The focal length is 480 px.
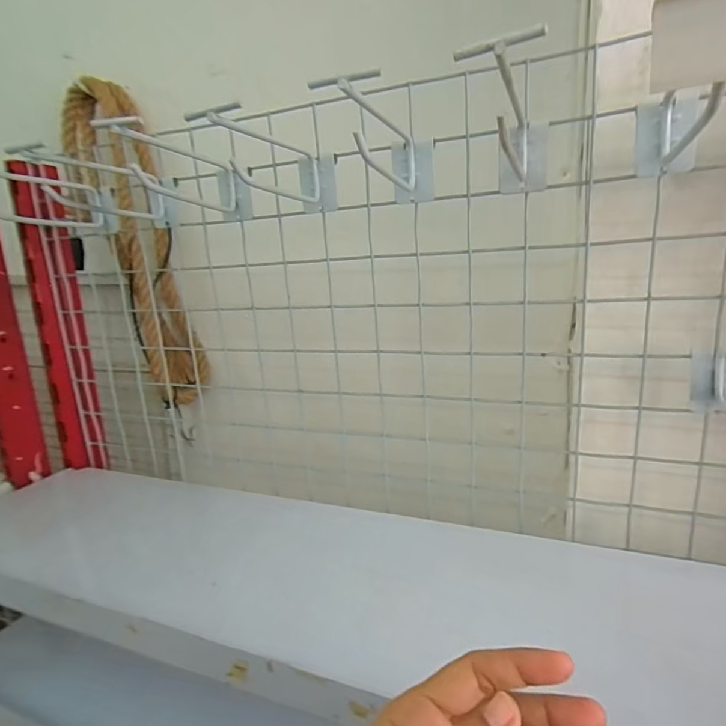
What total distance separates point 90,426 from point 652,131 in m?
0.781

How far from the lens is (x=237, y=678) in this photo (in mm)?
333

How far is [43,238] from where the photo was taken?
667 millimetres

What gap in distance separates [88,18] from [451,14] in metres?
0.584

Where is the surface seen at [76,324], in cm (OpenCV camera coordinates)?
(-42.7, -5.8, 71.1)

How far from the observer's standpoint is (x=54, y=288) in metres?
0.684

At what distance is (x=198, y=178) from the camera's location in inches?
21.40

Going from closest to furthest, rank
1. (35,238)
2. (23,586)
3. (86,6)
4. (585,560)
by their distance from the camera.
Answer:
(23,586)
(585,560)
(35,238)
(86,6)

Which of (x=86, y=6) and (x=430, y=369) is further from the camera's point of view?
(x=86, y=6)

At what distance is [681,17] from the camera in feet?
0.768

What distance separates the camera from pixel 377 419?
549 millimetres

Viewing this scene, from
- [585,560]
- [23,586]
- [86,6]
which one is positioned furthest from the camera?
[86,6]

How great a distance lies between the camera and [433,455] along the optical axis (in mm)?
538

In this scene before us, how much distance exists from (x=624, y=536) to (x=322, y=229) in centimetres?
44.9

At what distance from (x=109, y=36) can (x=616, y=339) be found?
35.43 inches

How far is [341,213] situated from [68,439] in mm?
554

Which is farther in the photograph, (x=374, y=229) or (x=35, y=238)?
(x=35, y=238)

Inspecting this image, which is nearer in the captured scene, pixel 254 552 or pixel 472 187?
pixel 472 187

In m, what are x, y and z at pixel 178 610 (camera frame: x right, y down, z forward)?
(-0.314, 0.422, 0.814)

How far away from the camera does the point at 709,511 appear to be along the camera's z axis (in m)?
0.470

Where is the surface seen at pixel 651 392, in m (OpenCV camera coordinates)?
(0.275, 0.028, 0.456)

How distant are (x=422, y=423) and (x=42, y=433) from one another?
576mm

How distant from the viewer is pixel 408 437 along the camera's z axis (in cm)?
54.2
